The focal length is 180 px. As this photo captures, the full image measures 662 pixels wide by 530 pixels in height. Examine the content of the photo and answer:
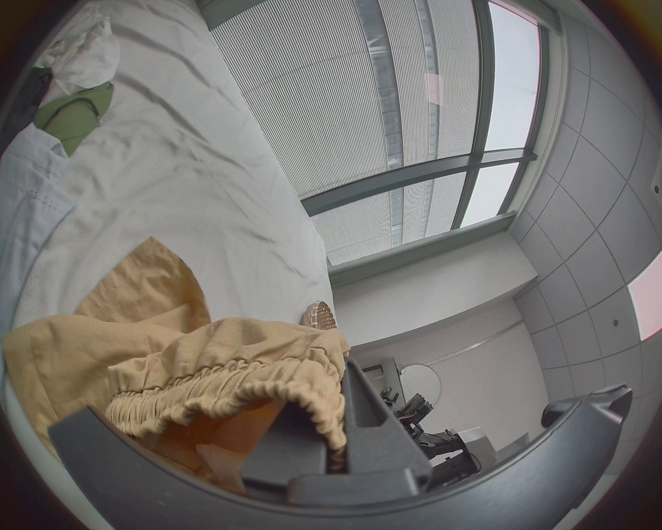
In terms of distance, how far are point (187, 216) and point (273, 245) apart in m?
0.337

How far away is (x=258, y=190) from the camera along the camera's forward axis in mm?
586

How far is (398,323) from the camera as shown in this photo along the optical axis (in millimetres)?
1856

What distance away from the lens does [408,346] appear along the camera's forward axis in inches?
89.75

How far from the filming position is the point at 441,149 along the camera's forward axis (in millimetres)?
1182

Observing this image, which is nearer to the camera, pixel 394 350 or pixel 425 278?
pixel 425 278

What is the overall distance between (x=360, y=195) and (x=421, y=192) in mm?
613

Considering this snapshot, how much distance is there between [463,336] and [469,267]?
103.1cm

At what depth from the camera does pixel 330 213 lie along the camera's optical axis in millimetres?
1477

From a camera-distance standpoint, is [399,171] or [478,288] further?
[478,288]

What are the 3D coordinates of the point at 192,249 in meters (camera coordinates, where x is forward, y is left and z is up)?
(0.267, 0.244, 0.029)

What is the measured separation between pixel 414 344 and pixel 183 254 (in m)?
2.721

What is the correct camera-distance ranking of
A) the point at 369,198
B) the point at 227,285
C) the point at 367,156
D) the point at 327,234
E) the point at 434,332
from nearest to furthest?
1. the point at 227,285
2. the point at 367,156
3. the point at 369,198
4. the point at 327,234
5. the point at 434,332

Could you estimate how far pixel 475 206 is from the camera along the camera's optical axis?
170.4cm

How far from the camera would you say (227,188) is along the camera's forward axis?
40.0 cm

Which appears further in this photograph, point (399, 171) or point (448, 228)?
point (448, 228)

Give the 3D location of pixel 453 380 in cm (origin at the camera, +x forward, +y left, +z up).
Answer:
(189.0, -168.1, -157.3)

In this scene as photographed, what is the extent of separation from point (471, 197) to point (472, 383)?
242.0cm

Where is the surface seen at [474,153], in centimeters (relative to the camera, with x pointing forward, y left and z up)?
(118.0, -131.3, 102.8)

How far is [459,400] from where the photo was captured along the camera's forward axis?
68.09 inches

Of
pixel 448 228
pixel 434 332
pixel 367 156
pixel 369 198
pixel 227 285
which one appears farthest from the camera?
pixel 434 332

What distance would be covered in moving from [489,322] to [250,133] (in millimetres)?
3380

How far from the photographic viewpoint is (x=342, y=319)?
6.740 ft
